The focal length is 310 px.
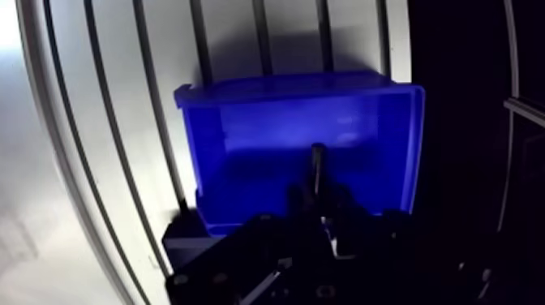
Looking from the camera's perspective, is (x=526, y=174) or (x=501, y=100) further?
(x=526, y=174)

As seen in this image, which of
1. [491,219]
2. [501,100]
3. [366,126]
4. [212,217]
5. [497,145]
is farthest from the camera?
[491,219]

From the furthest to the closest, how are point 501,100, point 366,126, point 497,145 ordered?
point 497,145 → point 501,100 → point 366,126

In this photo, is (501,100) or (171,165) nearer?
(171,165)

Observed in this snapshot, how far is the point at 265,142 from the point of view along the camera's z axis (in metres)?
0.27

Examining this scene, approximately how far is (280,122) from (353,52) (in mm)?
86

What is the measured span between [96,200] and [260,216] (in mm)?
255

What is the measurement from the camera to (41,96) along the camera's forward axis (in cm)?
25.3

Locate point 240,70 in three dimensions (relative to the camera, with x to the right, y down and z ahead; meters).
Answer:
(-0.017, -0.070, 0.247)

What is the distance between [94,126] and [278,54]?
0.19m

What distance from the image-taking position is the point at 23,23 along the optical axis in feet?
0.72

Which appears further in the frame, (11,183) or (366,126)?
(11,183)

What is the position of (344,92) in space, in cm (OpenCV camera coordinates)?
(5.0, -3.8, 17.8)

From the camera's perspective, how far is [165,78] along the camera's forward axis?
25.2 centimetres

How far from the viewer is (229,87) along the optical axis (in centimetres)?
22.0

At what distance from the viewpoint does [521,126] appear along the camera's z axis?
1.16 m

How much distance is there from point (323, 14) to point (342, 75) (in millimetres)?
57

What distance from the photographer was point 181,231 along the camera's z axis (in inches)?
11.45

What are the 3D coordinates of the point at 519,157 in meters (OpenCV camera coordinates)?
(1.371, 0.011, 1.227)

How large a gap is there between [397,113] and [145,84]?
0.679ft

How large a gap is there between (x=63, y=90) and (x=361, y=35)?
282 mm

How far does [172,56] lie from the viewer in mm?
244

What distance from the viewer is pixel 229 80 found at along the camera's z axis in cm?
24.2
